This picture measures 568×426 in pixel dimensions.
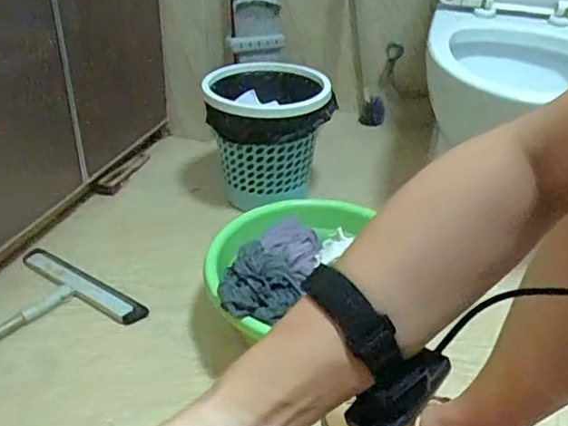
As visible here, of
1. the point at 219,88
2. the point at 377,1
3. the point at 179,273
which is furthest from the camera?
the point at 377,1

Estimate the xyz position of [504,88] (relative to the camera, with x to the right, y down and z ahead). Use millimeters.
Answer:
(446, -252, 1108)

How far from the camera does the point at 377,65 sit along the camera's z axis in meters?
1.499

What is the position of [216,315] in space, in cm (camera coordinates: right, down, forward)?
(-11.7, 17.8, 95.9)

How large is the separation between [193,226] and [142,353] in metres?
0.325

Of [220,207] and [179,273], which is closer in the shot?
[179,273]

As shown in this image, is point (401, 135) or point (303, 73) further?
point (401, 135)

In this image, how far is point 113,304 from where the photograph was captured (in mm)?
956

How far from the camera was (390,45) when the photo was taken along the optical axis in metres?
1.468

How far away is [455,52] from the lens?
107.7cm

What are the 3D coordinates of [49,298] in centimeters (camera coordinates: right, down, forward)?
(-39.7, 14.5, 94.0)

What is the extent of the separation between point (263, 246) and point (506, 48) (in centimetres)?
66.1

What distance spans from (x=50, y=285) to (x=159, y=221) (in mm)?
254

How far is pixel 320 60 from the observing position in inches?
55.04

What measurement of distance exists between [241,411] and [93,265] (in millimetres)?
799

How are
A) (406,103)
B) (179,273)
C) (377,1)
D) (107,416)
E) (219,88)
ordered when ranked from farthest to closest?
1. (406,103)
2. (377,1)
3. (219,88)
4. (179,273)
5. (107,416)

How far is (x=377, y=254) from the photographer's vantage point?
324mm

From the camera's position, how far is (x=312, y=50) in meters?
1.372

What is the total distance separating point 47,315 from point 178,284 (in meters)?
0.223

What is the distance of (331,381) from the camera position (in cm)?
30.5

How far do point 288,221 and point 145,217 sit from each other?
0.377 m

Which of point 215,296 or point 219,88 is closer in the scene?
point 215,296

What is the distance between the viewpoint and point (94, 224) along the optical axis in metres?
1.125
